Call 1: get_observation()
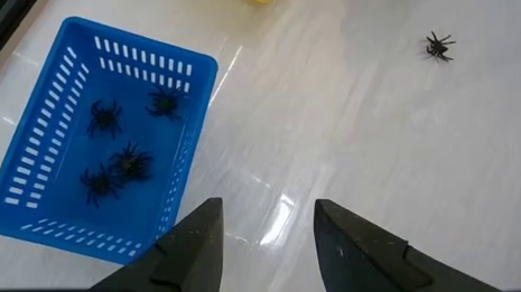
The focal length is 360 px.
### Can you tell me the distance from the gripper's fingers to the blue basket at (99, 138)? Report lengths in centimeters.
About 22.1 centimeters

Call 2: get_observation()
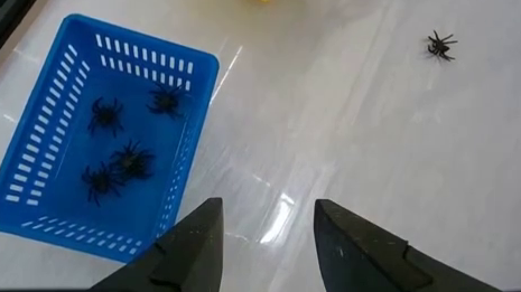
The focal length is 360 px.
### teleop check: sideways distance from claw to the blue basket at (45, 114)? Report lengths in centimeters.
Left: 14.5 centimeters

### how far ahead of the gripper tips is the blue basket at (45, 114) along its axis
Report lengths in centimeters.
About 14.8 centimeters

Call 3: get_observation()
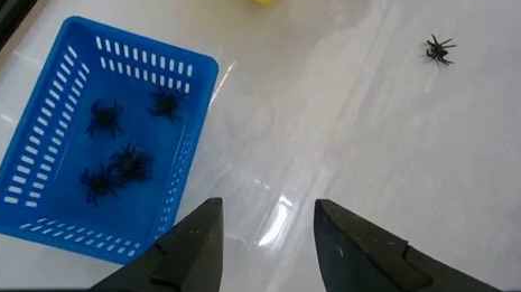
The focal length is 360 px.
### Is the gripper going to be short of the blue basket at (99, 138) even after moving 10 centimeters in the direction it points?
Yes

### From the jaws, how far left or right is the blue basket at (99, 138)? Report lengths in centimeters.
Left: 12.1 centimeters

